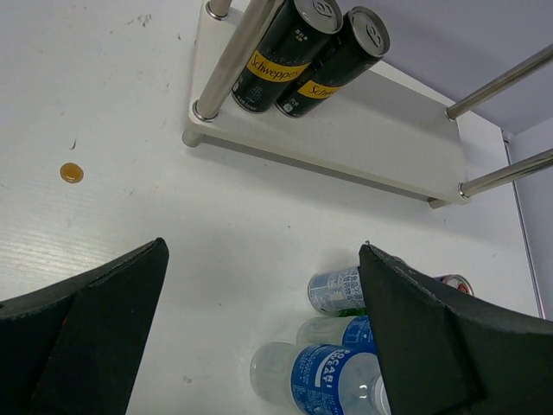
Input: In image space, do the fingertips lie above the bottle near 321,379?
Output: yes
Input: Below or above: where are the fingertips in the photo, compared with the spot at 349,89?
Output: below
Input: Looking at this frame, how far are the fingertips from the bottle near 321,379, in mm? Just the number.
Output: 177
